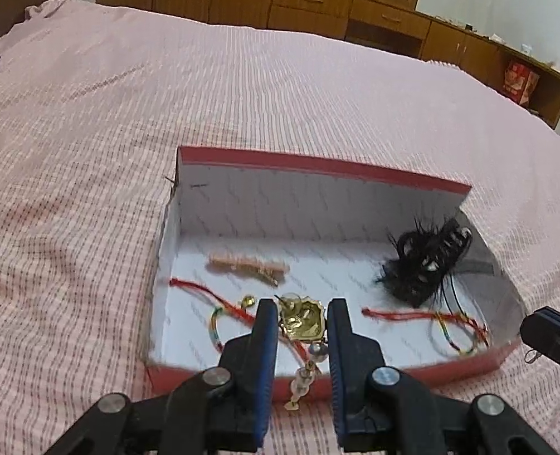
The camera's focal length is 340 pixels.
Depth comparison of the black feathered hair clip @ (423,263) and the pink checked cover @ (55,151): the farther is the pink checked cover.
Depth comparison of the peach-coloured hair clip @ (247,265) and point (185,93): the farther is point (185,93).
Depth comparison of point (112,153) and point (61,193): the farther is point (112,153).
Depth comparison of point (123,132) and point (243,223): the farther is point (123,132).
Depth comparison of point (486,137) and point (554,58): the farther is point (554,58).
